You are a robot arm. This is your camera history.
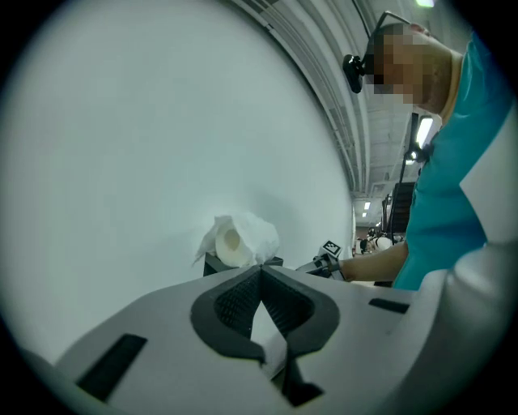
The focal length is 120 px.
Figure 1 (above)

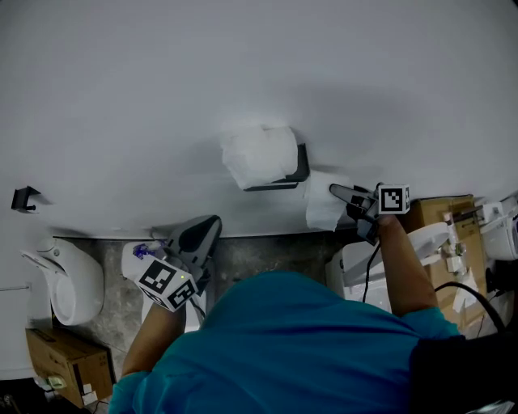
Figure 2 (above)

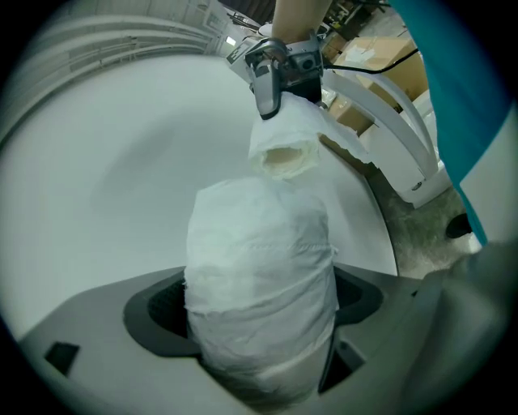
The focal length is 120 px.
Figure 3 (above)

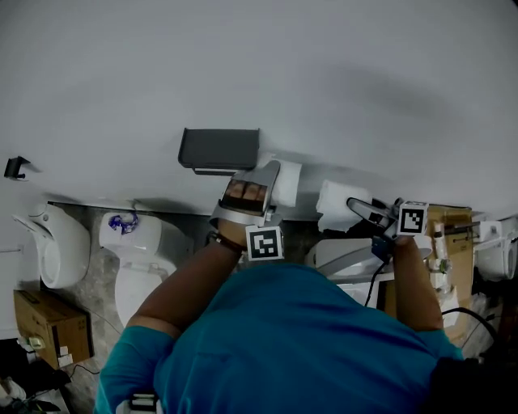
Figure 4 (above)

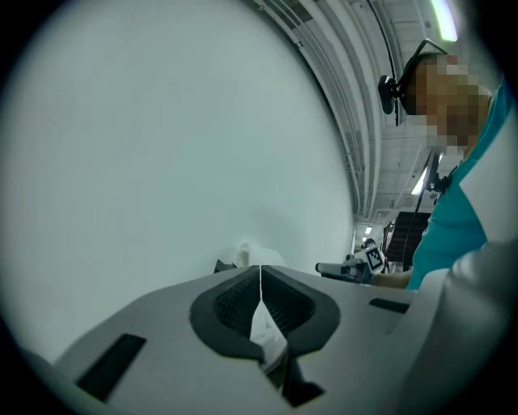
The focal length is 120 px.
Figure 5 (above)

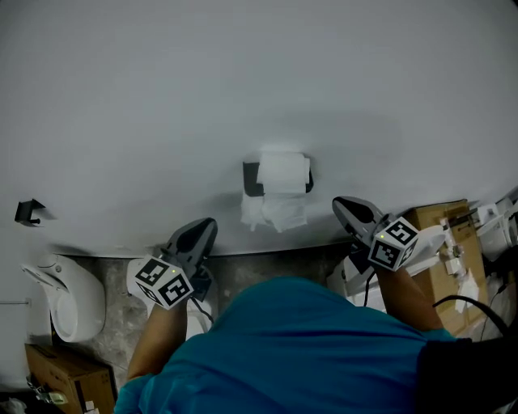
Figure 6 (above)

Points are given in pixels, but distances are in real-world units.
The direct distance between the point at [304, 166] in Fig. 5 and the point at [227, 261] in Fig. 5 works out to 521 mm.
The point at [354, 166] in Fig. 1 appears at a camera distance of 2026 mm.
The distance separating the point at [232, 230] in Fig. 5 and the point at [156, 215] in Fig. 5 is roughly 159 mm.
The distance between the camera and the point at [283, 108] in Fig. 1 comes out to 515 mm.
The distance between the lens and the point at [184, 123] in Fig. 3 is 259 mm.
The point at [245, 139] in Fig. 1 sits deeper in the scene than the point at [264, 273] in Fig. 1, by 241 mm.
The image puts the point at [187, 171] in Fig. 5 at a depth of 204 mm.
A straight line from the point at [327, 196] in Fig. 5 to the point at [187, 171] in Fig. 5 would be 914 mm long.
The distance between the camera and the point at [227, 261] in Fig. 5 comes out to 266 mm.
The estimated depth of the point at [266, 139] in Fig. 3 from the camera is 112 mm.
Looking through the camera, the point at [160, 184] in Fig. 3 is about 172 mm away.
